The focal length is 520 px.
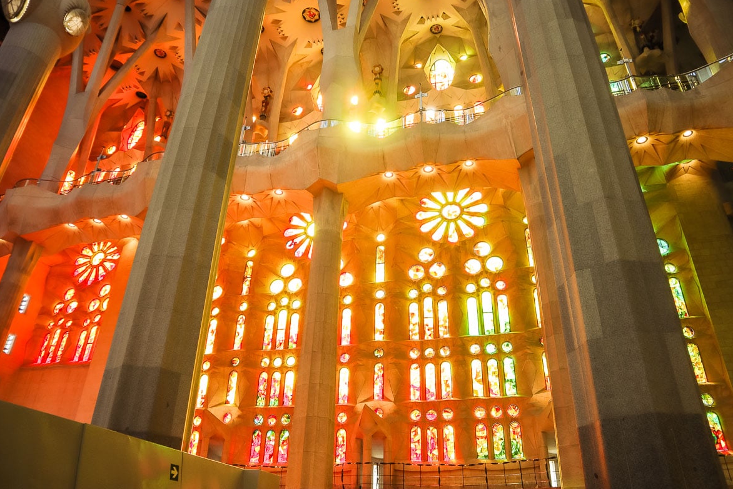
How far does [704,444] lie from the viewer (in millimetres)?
4812

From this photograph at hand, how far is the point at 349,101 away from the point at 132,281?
11032 mm

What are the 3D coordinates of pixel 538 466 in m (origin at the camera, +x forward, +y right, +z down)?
(16.26, 5.38, 6.91)

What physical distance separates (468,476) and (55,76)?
2547 centimetres

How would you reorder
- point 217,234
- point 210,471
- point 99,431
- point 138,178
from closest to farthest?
1. point 99,431
2. point 210,471
3. point 217,234
4. point 138,178

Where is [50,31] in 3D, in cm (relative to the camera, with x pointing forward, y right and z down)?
(1430, -864, -583)

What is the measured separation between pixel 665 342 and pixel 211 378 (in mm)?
18237

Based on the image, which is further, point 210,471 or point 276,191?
point 276,191

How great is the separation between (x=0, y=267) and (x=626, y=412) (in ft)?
80.9

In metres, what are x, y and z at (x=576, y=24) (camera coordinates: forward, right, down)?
(7.83, 3.16, -3.32)

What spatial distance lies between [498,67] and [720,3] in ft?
23.6

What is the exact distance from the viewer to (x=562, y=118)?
22.8 feet

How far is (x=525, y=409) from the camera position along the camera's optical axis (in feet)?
57.0

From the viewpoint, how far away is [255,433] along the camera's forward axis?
64.0 feet

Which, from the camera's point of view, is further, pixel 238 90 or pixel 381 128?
pixel 381 128

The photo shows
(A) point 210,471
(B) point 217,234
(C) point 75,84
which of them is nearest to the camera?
(A) point 210,471

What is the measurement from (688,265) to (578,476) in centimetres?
1039

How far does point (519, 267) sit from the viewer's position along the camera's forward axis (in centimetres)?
1973

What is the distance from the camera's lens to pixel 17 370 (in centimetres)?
2249

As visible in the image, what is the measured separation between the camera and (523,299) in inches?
754

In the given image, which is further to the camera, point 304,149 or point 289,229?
point 289,229

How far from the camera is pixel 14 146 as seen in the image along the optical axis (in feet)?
43.5

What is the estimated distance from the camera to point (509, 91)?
14.6 m
